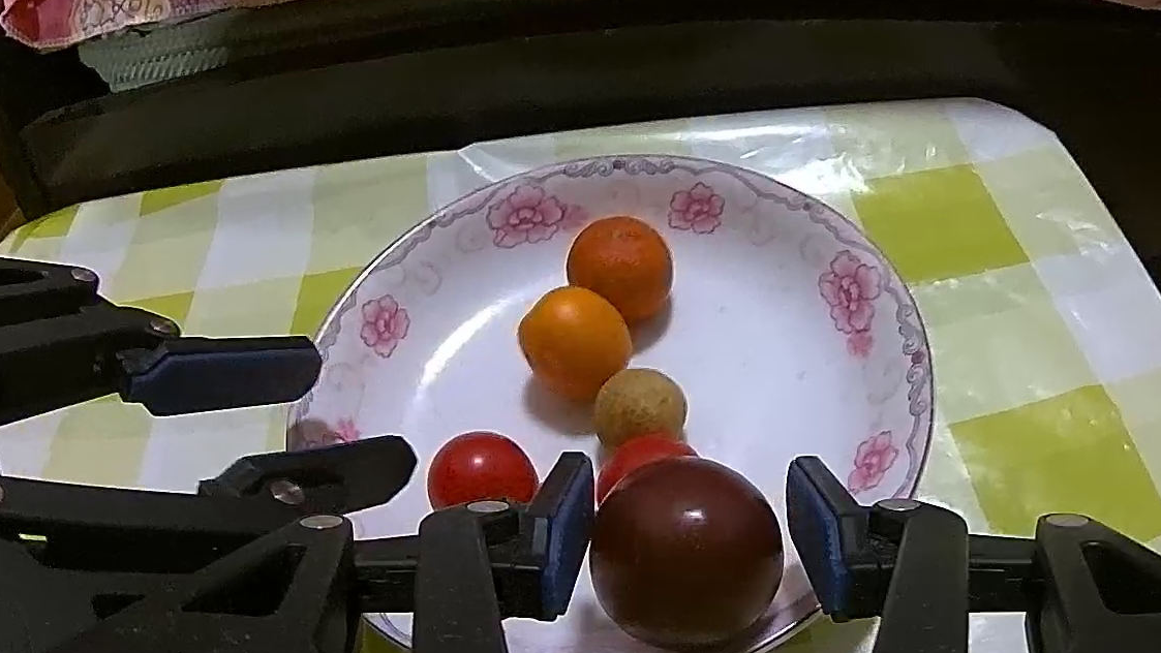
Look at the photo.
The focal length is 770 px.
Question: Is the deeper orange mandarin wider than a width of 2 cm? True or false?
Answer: True

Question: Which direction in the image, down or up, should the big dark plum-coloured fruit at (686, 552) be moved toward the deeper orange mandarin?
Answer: Up

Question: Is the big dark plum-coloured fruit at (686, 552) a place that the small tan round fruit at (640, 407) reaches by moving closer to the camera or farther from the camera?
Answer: Closer

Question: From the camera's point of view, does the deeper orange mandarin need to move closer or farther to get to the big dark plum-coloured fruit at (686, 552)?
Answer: Closer

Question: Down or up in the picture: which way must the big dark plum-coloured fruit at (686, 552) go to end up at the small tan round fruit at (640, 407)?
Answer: Up

